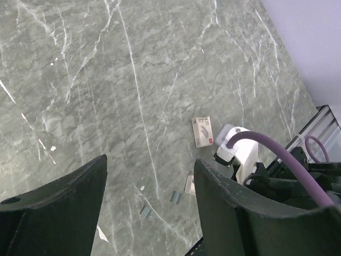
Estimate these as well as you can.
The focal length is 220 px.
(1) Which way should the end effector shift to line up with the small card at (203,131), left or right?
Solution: right
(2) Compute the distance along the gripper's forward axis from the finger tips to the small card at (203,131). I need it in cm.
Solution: 17.5
